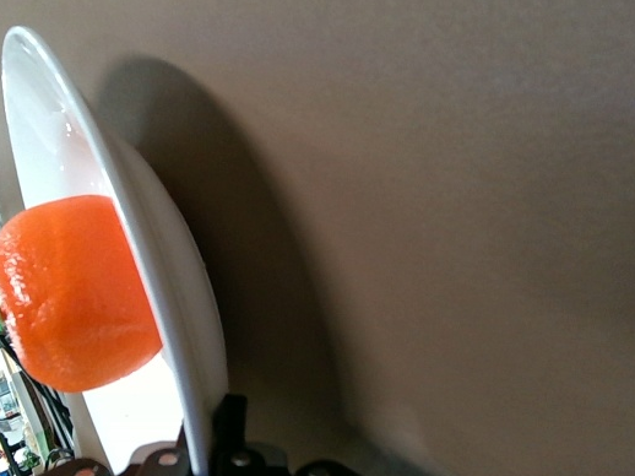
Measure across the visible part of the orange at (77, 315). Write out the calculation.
Actual size: about 6.6 cm
Edges: (40, 205), (102, 385)
Size in the image = sqrt((102 - 40)^2 + (385 - 205)^2) = 190 px
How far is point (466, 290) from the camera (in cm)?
8.6
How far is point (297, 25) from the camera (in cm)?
10.0
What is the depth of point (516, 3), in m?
0.065
